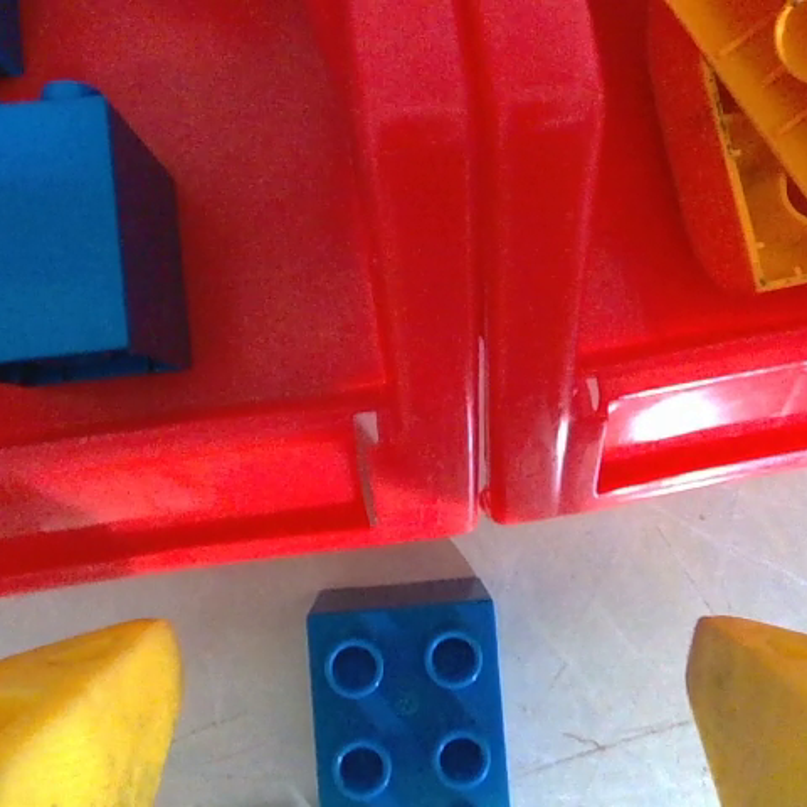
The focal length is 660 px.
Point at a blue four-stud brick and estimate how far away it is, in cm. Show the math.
Location: (404, 690)
Edges: (312, 703), (500, 689)
Apparent span = √((500 - 312)² + (703 - 689)²) = 189 px
Physical span ≈ 3.1 cm
Depth = focal length × physical span / apparent span = 660 × 3.1 / 189 = 10.8 cm
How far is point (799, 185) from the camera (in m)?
0.105
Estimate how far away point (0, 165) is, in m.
0.097
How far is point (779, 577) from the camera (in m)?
0.133
